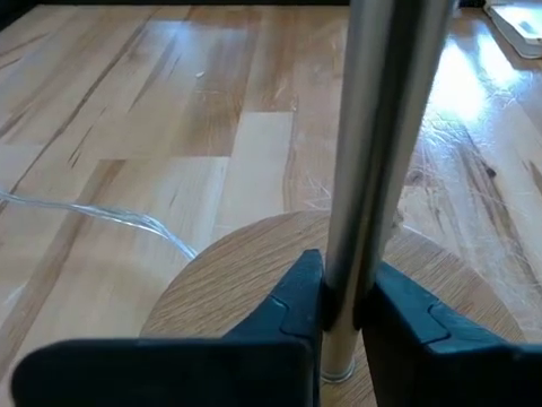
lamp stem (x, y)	383,148
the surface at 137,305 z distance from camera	17.8 centimetres.
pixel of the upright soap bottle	No upright soap bottle in view.
